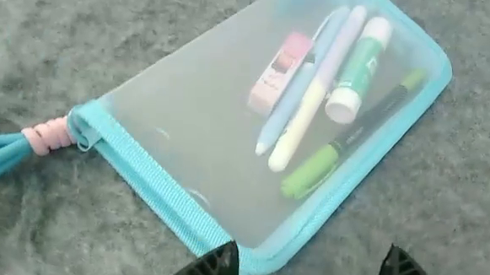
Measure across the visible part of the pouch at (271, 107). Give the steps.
Physical size ≈ 14.1 cm
Endpoints: (196, 38), (357, 186)
Size in pixels = √((357 - 196)² + (186 - 38)²) = 219 px
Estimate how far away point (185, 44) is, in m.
0.246
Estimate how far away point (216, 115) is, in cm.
23.1
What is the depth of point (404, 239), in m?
0.225
